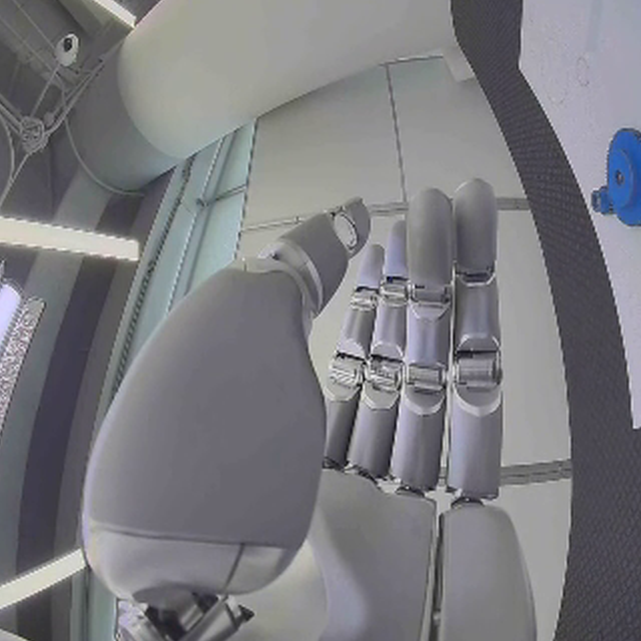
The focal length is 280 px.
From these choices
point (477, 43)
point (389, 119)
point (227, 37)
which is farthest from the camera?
point (389, 119)

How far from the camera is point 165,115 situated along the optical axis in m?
1.151

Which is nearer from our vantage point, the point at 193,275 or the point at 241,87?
the point at 241,87

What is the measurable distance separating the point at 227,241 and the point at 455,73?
1.633 meters

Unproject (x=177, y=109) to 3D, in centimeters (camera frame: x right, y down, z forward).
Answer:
(-74.3, -90.2, 114.5)

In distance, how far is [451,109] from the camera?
126.4 cm

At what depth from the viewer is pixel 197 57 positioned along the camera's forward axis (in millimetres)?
971

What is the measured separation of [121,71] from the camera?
3.125 feet

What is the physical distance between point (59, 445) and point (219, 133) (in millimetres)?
1739

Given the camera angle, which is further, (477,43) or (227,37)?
(227,37)

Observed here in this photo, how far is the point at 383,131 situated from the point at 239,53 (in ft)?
2.671

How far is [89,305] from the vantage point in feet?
4.168

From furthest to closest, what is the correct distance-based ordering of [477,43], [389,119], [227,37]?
1. [389,119]
2. [227,37]
3. [477,43]

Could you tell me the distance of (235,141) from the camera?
1.875m

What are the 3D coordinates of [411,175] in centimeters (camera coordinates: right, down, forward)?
(45.2, -56.1, 122.1)

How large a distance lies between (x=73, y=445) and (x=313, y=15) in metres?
2.153

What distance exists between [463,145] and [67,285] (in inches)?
89.53

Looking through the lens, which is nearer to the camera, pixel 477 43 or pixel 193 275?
pixel 477 43

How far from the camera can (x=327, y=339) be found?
3.536 feet

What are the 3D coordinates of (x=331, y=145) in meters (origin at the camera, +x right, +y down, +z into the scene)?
(0.073, -0.787, 1.411)

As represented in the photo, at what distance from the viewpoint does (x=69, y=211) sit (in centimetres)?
112.1

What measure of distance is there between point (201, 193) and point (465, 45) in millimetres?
1806

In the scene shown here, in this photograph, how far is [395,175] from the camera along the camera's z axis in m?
1.237
